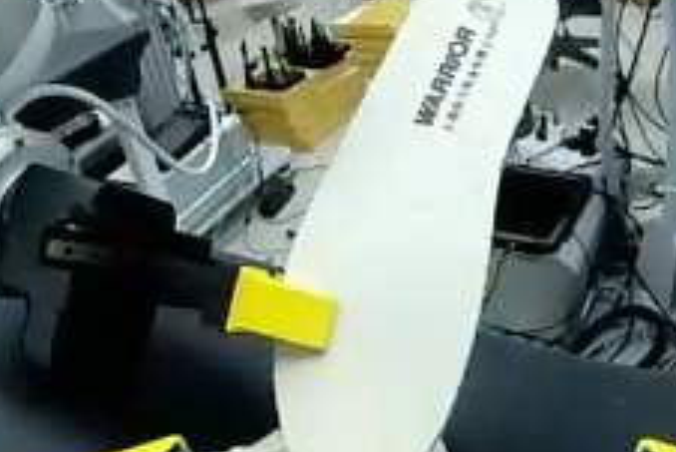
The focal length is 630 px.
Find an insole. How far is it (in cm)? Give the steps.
Pixel: (393, 240)
Edges: (316, 200), (490, 245)
Apparent size = √((490 - 316)² + (245 - 200)²) = 180 px
Actual size ≈ 7.5 cm
Depth = focal length × actual size / apparent size = 630 × 7.5 / 180 = 26.2 cm
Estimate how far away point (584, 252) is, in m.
1.169
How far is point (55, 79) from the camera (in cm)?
115.5
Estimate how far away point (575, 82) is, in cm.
238.9
